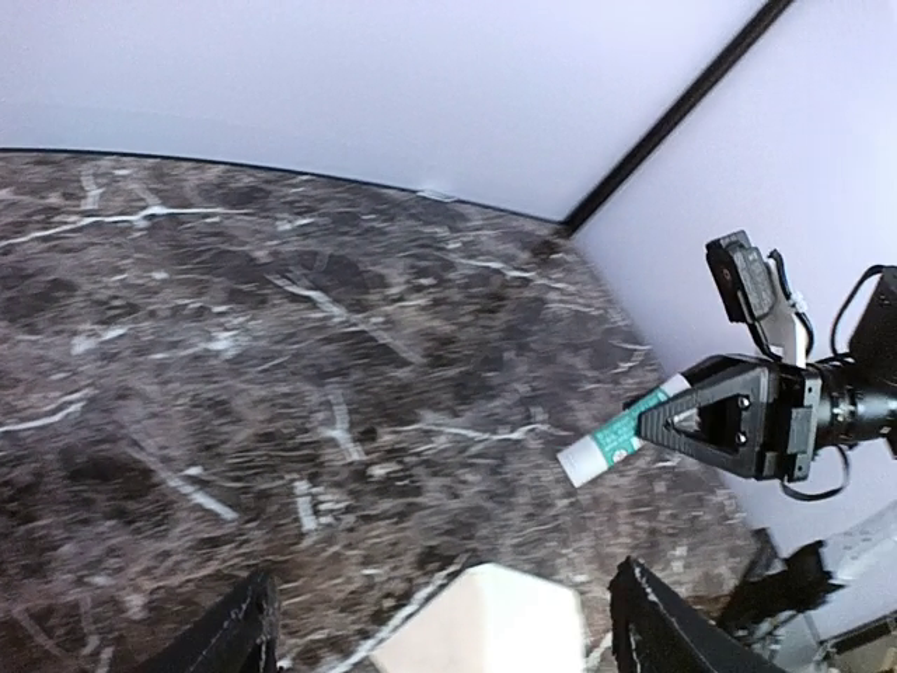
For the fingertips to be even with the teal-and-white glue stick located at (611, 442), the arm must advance 14.8 cm.
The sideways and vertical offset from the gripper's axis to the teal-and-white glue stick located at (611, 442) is 9.6 cm to the right and 7.0 cm down.
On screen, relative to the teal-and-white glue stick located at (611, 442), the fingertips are lower.
